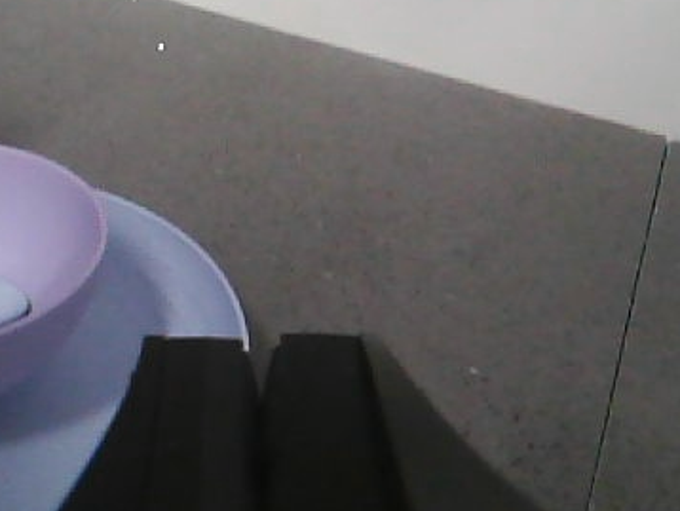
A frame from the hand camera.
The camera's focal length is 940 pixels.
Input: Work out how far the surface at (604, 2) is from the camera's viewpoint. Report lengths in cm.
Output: approx. 60.9 centimetres
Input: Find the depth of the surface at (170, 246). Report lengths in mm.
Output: approx. 401 millimetres
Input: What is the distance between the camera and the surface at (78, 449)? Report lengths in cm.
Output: approx. 33.0 centimetres
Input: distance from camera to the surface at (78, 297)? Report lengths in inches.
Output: approx. 12.5 inches
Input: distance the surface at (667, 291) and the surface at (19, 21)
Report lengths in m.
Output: approx. 0.453 metres
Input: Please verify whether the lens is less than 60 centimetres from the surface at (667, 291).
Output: yes
